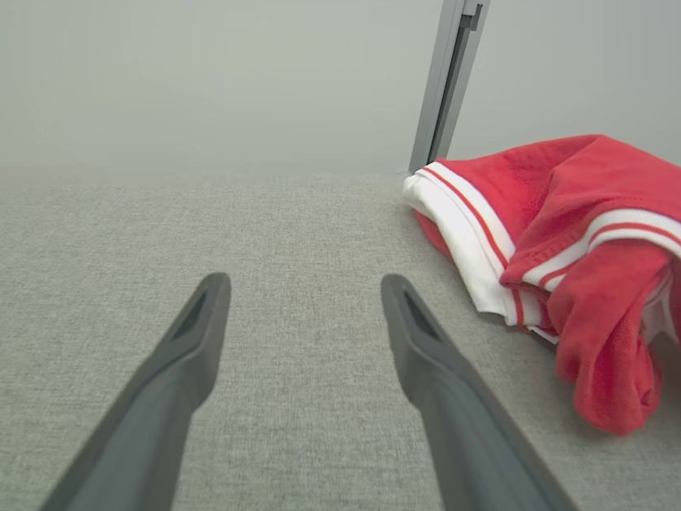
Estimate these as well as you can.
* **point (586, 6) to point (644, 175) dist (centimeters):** 56
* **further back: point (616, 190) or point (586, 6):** point (586, 6)
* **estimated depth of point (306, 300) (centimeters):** 23
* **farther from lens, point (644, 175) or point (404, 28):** point (404, 28)
